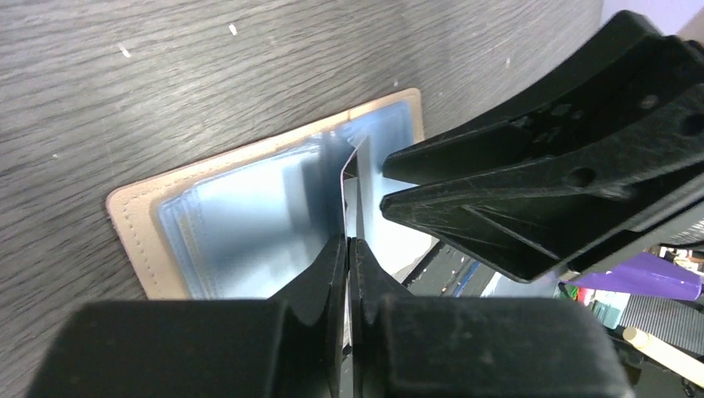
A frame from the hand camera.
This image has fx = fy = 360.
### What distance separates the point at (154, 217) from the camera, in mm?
110 mm

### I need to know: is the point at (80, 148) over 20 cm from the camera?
no

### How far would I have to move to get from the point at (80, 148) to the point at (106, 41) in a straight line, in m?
0.029 m

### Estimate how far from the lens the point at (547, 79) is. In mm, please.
158 mm

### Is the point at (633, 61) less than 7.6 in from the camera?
yes

